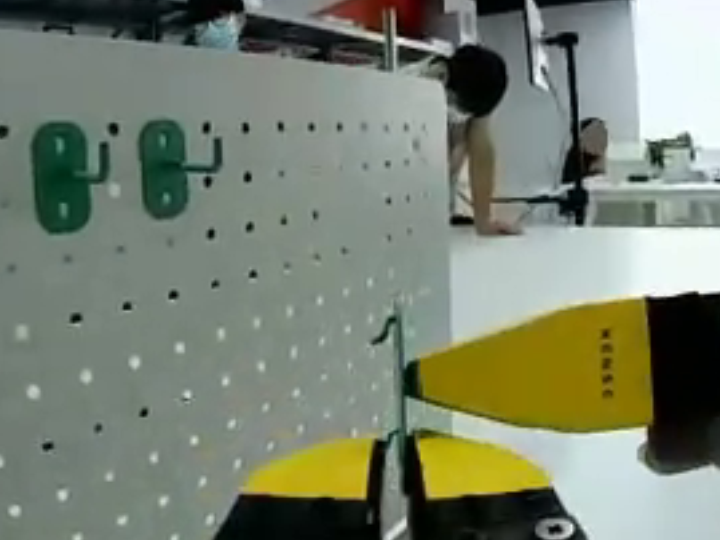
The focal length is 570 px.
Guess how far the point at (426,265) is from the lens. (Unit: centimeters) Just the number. 44
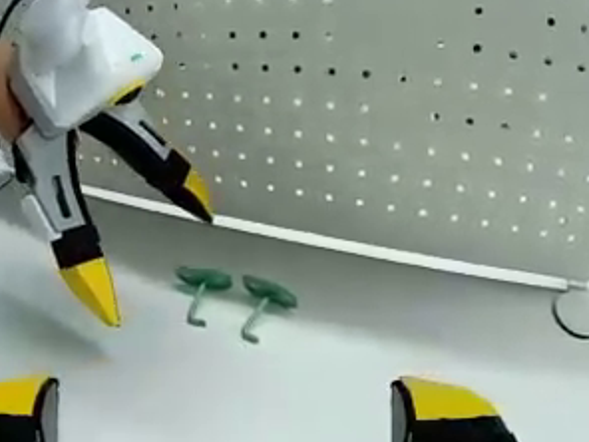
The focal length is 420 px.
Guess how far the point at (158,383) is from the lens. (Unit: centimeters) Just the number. 24
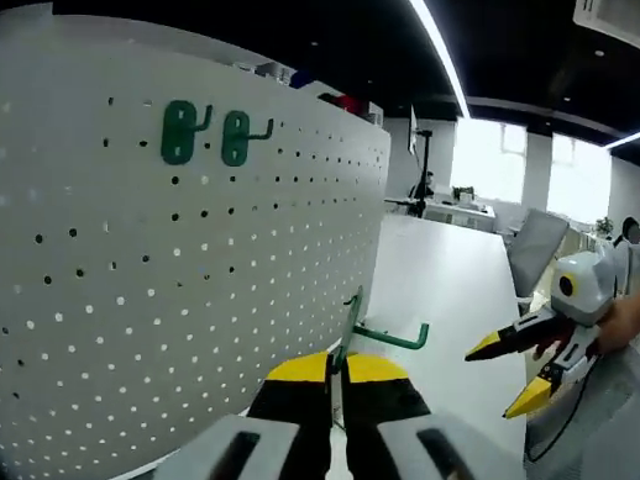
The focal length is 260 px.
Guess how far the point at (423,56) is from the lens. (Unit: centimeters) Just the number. 280
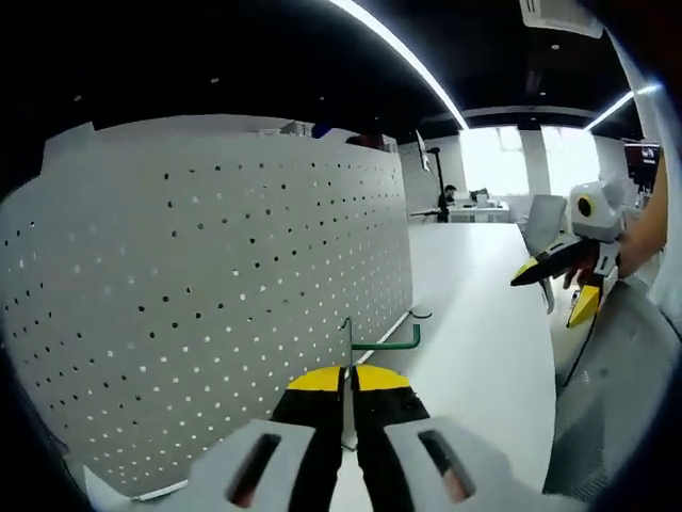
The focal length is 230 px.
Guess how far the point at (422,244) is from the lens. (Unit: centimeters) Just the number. 122
